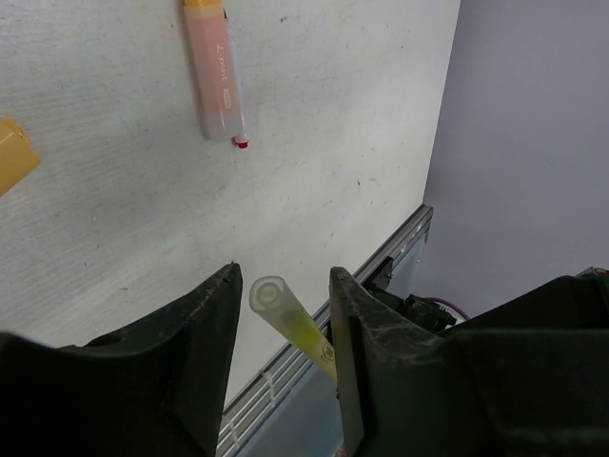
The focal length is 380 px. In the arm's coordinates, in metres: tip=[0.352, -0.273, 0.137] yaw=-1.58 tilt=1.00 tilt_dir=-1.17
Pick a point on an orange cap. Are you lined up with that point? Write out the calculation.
Orange cap: at (14, 157)
Spot straight below the gripper: (113, 197)
Gap right in the picture ≈ -0.043 m
Gap up in the picture ≈ 0.041 m
Picture right, in the arm's axes = (cos(yaw), sin(yaw)) = (cos(-1.58), sin(-1.58)) = (-0.009, -1.000)
Picture up, in the arm's axes = (-sin(yaw), cos(yaw)) = (1.000, -0.009)
Move = gap right × picture right + gap up × picture up = -0.043 × (-0.009, -1.000) + 0.041 × (1.000, -0.009) = (0.041, 0.043) m
Goal = tip + move = (0.352, -0.273) + (0.041, 0.043) = (0.393, -0.230) m
Length of the move = √(0.041² + 0.043²) = 0.059 m
Lined up (within 0.02 m)? 0.059 ≥ 0.02, so no
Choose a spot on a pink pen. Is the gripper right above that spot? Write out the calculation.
Pink pen: at (215, 76)
Spot straight below the gripper: (113, 197)
Gap right in the picture ≈ 0.071 m
Gap up in the picture ≈ 0.057 m
Picture right, in the arm's axes = (cos(yaw), sin(yaw)) = (cos(-1.58), sin(-1.58)) = (-0.009, -1.000)
Picture up, in the arm's axes = (-sin(yaw), cos(yaw)) = (1.000, -0.009)
Move = gap right × picture right + gap up × picture up = 0.071 × (-0.009, -1.000) + 0.057 × (1.000, -0.009) = (0.056, -0.072) m
Goal = tip + move = (0.352, -0.273) + (0.056, -0.072) = (0.408, -0.345) m
Length of the move = √(0.056² + (-0.072)²) = 0.091 m
Lined up (within 0.02 m)? 0.091 ≥ 0.02, so no
